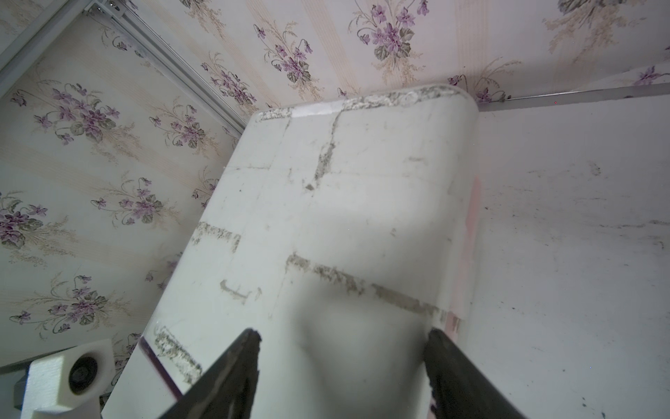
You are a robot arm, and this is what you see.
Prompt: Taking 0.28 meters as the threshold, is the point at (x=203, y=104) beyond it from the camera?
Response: Yes.

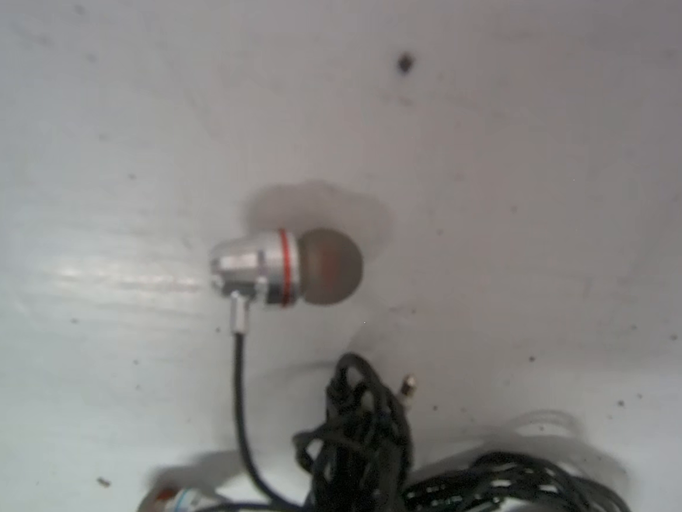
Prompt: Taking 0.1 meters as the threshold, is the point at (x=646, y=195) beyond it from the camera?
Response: No.

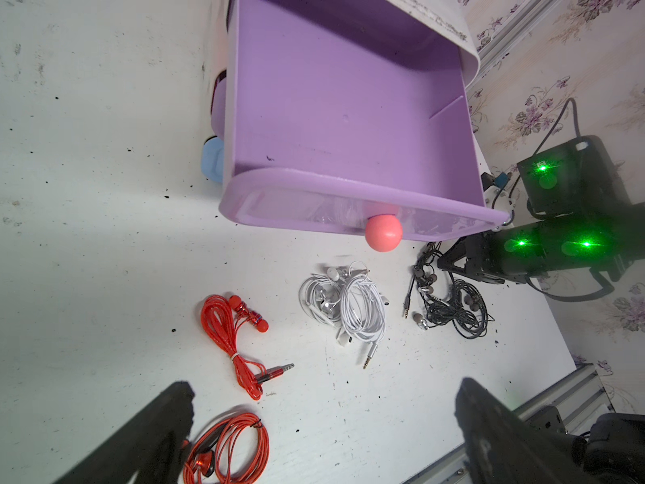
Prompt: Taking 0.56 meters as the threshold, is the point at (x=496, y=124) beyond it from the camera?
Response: Yes.

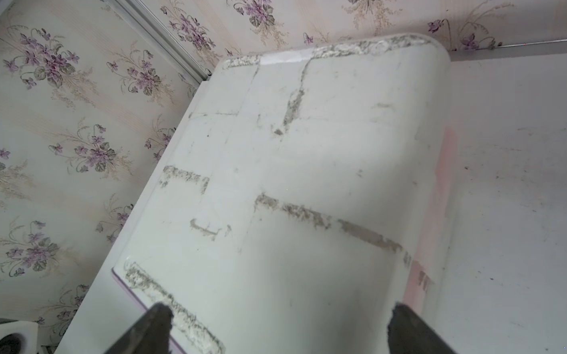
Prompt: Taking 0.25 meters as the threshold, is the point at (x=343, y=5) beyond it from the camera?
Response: Yes.

